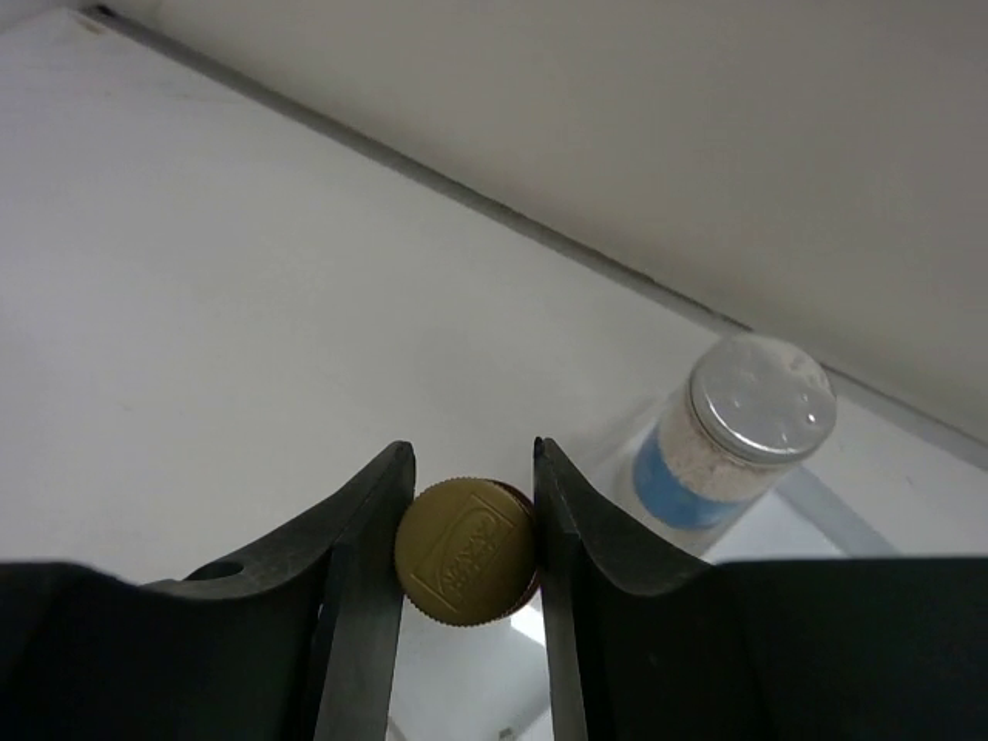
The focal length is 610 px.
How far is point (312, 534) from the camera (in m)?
0.09
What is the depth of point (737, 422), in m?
0.24
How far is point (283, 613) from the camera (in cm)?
6.1
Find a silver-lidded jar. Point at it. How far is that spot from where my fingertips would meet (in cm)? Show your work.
Where the fingertips would meet: pixel (475, 454), depth ~ 14.9 cm
Silver-lidded jar: pixel (752, 412), depth ~ 24.2 cm
Forward = object depth - fingertip depth = 24.2 - 14.9 = 9.3 cm
Right of the fingertips ~ 10.7 cm
Down from the fingertips ~ -0.4 cm
Straight-line distance = sqrt(forward**2 + right**2 + down**2) = sqrt(9.3**2 + 10.7**2 + (-0.4)**2) = 14.2 cm
